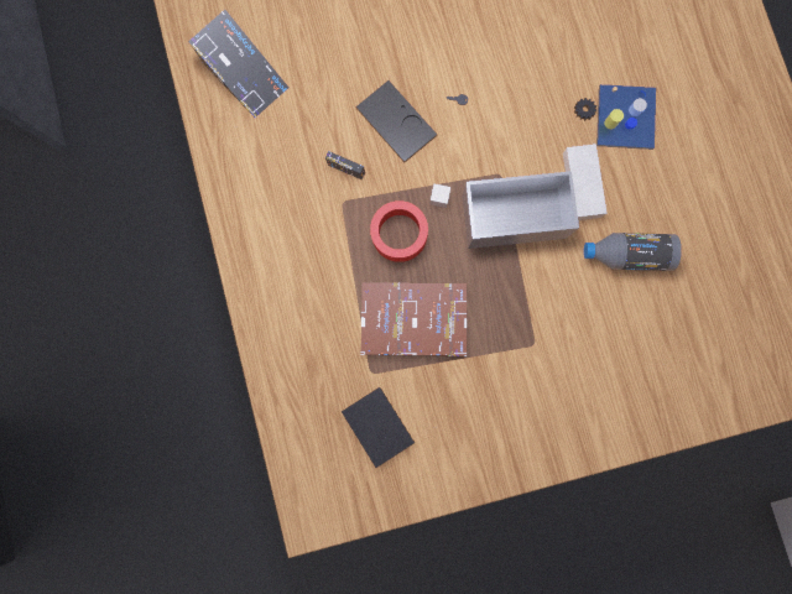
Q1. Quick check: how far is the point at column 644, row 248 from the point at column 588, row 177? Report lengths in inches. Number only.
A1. 6.5

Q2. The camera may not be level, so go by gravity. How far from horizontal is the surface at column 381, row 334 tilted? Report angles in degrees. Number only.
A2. 0

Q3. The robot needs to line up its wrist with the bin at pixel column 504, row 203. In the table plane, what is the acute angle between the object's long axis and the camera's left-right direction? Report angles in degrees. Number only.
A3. 6

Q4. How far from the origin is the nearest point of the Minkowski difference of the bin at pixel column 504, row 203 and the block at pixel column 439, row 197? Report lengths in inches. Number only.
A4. 1.0

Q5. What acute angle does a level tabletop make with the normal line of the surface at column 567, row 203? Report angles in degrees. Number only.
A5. 1

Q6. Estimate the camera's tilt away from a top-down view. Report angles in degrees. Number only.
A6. 7

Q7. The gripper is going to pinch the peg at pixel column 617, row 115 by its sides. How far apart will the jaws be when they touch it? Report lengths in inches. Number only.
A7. 0.9

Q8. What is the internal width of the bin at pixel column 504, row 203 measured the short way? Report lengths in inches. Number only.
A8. 3.6

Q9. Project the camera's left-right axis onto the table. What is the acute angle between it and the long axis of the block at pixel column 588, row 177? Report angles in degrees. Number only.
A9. 83

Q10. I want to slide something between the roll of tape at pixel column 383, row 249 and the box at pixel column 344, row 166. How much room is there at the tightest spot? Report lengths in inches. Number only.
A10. 3.0

